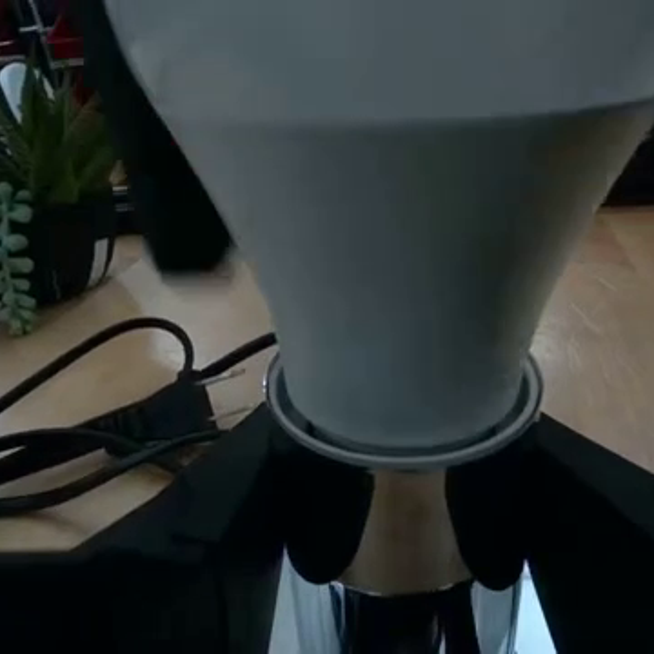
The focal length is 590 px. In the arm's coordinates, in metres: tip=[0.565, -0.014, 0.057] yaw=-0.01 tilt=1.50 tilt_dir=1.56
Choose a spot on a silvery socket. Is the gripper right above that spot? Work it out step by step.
Silvery socket: pixel (404, 618)
Spot straight below the gripper: (418, 635)
Gap right in the image: about -0.004 m
Gap up in the image: about -0.028 m, after correcting for the viewing angle (in raw pixels, the point is above the landing spot)
Image right, in the arm's axes = (cos(yaw), sin(yaw)) = (cos(-0.01), sin(-0.01)) = (1.000, -0.010)
Image up, in the arm's axes = (-sin(yaw), cos(yaw)) = (0.010, 1.000)
Move = gap right * image right + gap up * image up = -0.004 * (1.000, -0.010) + (-0.028) * (0.010, 1.000) = (-0.004, -0.028) m
Goal = tip + move = (0.565, -0.014) + (-0.004, -0.028) = (0.561, -0.042) m
Distance to move = sqrt((-0.004)^2 + (-0.028)^2) = 0.028 m
Lined up (within 0.02 m)? 0.028 >= 0.02, so no
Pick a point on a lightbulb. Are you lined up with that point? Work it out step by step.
Lightbulb: pixel (402, 220)
Spot straight below the gripper: (418, 635)
Gap right in the image: about -0.001 m
Gap up in the image: about -0.037 m, after correcting for the viewing angle (in raw pixels, the point is above the landing spot)
Image right, in the arm's axes = (cos(yaw), sin(yaw)) = (cos(-0.01), sin(-0.01)) = (1.000, -0.010)
Image up, in the arm's axes = (-sin(yaw), cos(yaw)) = (0.010, 1.000)
Move = gap right * image right + gap up * image up = -0.001 * (1.000, -0.010) + (-0.037) * (0.010, 1.000) = (-0.001, -0.037) m
Goal = tip + move = (0.565, -0.014) + (-0.001, -0.037) = (0.564, -0.051) m
Distance to move = sqrt((-0.001)^2 + (-0.037)^2) = 0.037 m
Lined up (within 0.02 m)? 0.037 >= 0.02, so no
